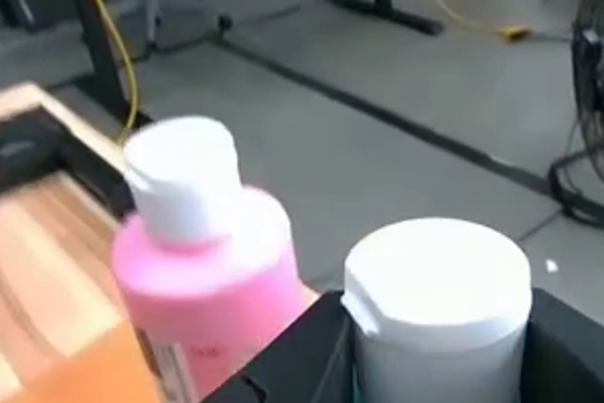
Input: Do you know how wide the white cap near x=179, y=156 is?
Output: 1.0in
